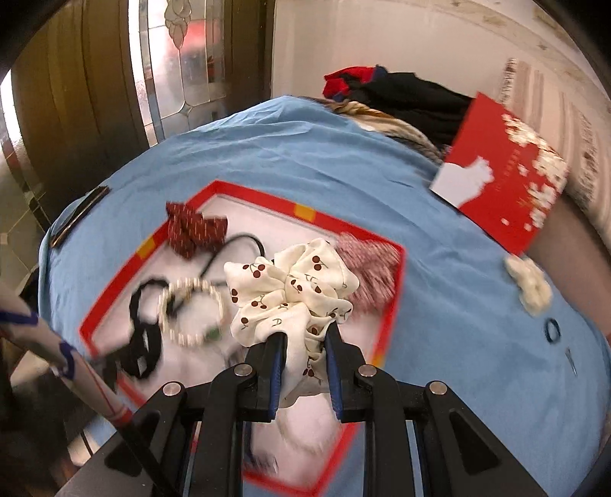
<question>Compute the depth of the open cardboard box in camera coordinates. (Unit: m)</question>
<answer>no open cardboard box visible</answer>
<question>Any cherry scrunchie in view? Return a boolean.</question>
<answer>true</answer>
